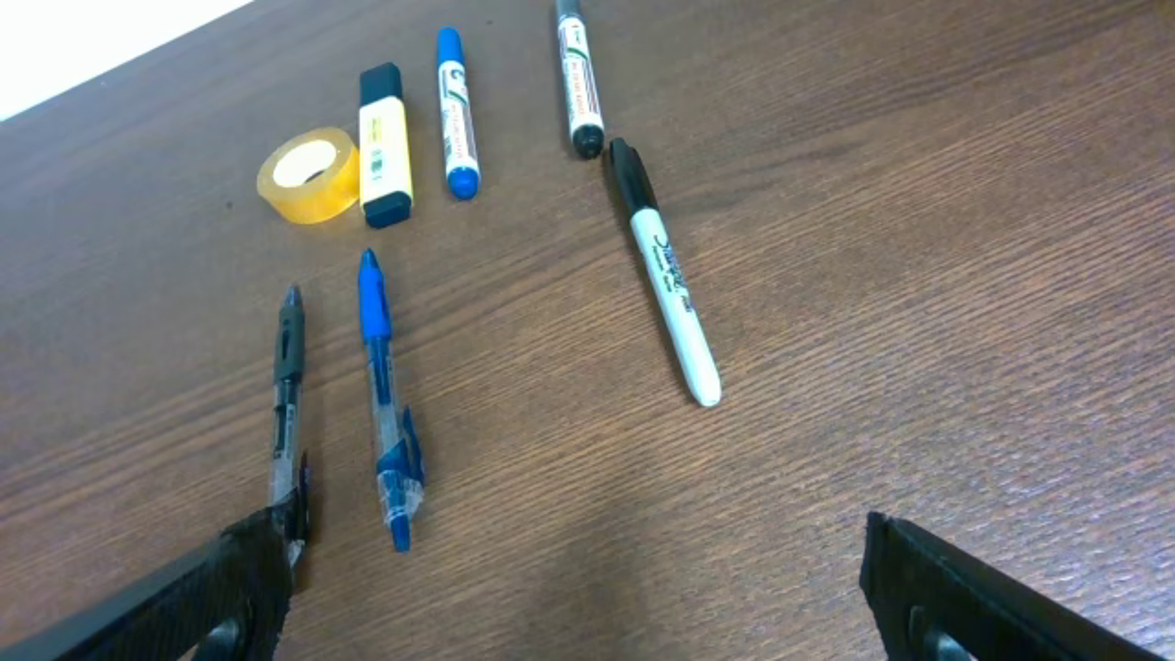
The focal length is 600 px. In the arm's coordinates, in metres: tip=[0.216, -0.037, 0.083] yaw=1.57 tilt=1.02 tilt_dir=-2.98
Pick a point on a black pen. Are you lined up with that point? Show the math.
Black pen: pixel (287, 397)
Where the gripper would land if lowered straight down: (666, 620)
Error right in the image ≈ -0.151 m
Error up in the image ≈ 0.088 m
Image right, in the arm's axes = (cos(yaw), sin(yaw)) = (cos(1.57), sin(1.57)) = (0.001, 1.000)
Image up, in the arm's axes = (-sin(yaw), cos(yaw)) = (-1.000, 0.001)
Move = error right · image right + error up · image up = -0.151 · (0.001, 1.000) + 0.088 · (-1.000, 0.001) = (-0.088, -0.151) m
Target = tip + move = (0.216, -0.037) + (-0.088, -0.151) = (0.128, -0.188) m
Length of the move = √((-0.088)² + (-0.151)²) = 0.175 m
Lined up (within 0.02 m)? 0.175 ≥ 0.02, so no
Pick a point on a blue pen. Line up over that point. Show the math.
Blue pen: pixel (382, 404)
Where the gripper would land if lowered straight down: (666, 620)
Error right in the image ≈ -0.103 m
Error up in the image ≈ 0.078 m
Image right, in the arm's axes = (cos(yaw), sin(yaw)) = (cos(1.57), sin(1.57)) = (0.001, 1.000)
Image up, in the arm's axes = (-sin(yaw), cos(yaw)) = (-1.000, 0.001)
Move = error right · image right + error up · image up = -0.103 · (0.001, 1.000) + 0.078 · (-1.000, 0.001) = (-0.078, -0.103) m
Target = tip + move = (0.216, -0.037) + (-0.078, -0.103) = (0.138, -0.140) m
Length of the move = √((-0.078)² + (-0.103)²) = 0.129 m
Lined up before moving (within 0.02 m)? 0.129 ≥ 0.02, so no
